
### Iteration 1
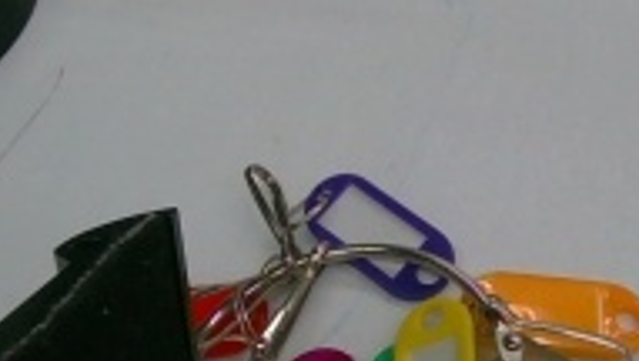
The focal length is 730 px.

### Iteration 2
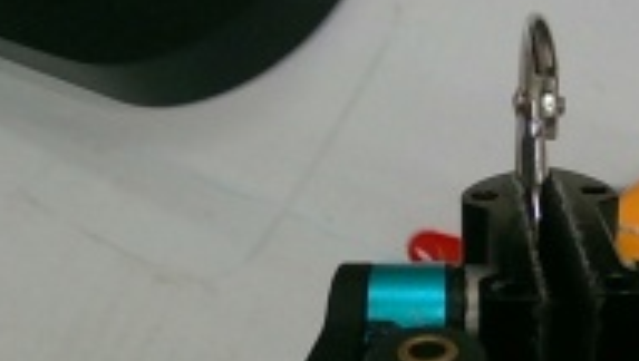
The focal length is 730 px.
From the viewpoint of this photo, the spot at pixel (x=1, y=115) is 359 mm away.
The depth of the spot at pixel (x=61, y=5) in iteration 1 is 305 mm.
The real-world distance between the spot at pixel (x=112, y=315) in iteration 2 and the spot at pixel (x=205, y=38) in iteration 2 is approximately 105 mm.
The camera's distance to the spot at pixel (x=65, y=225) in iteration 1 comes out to 233 mm.
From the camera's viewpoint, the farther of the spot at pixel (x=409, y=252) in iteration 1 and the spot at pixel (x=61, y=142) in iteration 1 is the spot at pixel (x=61, y=142) in iteration 1.
